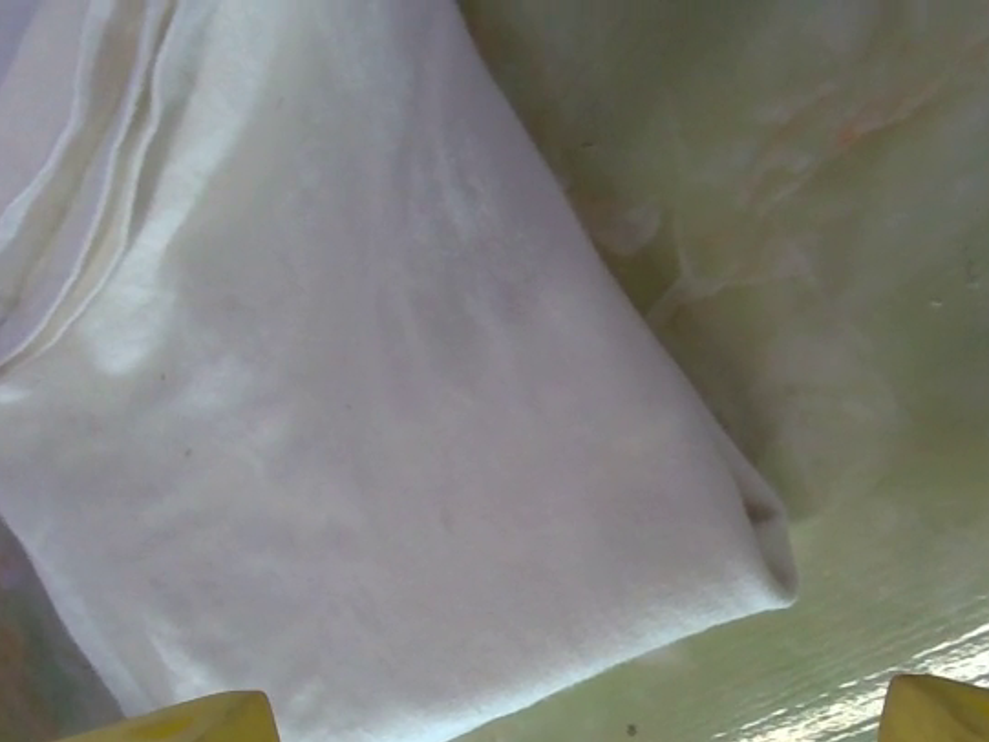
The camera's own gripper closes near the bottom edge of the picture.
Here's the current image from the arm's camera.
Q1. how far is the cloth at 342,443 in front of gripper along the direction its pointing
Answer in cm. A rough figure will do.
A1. 9 centimeters.

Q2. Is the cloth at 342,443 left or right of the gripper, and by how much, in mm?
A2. Left: 58 millimeters.

